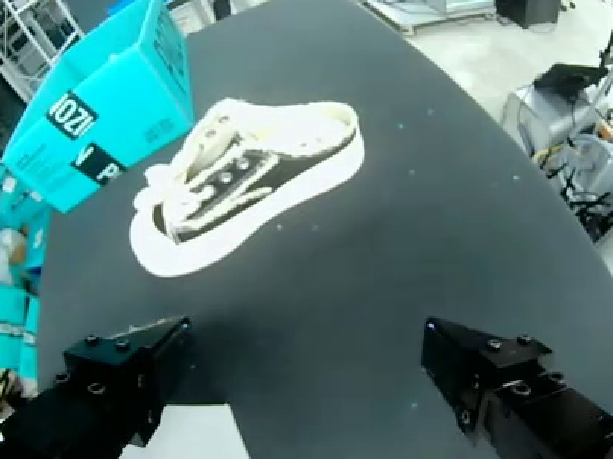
Let's figure out how wide the shoe is.
[1] 3.8 cm
[2] 2.2 cm
[3] 11.7 cm
[4] 6.7 cm
3
Find the depth of the shoe.
[1] 12.5 cm
[2] 48.3 cm
[3] 6.4 cm
[4] 24.6 cm
4
Find the depth of the shoebox at [111, 104].
[1] 34.6 cm
[2] 17.2 cm
1
